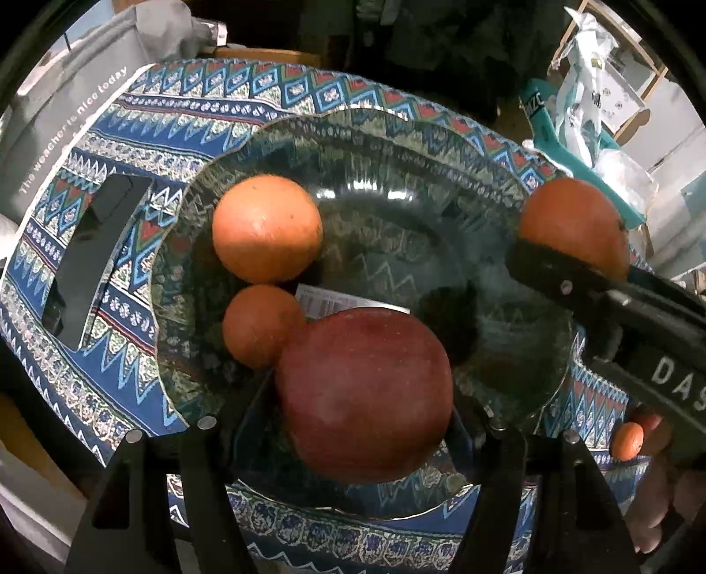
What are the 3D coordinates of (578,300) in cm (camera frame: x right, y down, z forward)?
(7.8, 0.1, 6.9)

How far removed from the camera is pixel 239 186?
0.12 metres

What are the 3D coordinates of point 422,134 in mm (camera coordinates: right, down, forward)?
(53, -122, 171)

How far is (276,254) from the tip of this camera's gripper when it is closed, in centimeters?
6.8

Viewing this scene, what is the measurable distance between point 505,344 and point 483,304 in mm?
33

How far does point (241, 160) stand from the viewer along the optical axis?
149mm

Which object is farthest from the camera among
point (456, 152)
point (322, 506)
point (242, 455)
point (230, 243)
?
point (456, 152)

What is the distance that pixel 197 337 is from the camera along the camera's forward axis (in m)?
0.15

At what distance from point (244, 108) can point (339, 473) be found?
0.938ft

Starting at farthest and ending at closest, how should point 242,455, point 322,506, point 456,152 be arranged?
point 456,152, point 322,506, point 242,455

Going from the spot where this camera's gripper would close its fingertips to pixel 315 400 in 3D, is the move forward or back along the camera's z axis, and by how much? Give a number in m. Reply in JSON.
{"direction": "back", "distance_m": 0.052}

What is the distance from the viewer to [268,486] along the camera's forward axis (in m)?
0.09

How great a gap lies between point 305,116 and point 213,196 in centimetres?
8.3

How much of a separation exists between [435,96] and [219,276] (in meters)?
0.75

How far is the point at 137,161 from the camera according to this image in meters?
0.18

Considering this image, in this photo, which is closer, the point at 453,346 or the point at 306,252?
the point at 306,252

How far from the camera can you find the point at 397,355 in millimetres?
81

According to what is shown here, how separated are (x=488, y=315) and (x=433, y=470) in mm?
113

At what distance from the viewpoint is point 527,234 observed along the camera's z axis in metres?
0.10

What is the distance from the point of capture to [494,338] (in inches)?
6.56

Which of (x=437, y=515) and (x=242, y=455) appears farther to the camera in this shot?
(x=437, y=515)

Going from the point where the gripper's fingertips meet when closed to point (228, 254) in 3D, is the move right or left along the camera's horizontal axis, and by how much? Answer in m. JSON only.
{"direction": "left", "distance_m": 0.063}

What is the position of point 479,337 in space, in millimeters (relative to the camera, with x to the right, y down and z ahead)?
(89, 27, 171)

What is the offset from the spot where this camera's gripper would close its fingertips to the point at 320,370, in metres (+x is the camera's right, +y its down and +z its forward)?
(-0.009, -0.013, -0.050)

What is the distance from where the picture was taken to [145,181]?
17.0cm

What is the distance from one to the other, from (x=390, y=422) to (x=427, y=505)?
0.06 m

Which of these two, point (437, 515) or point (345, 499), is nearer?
point (345, 499)
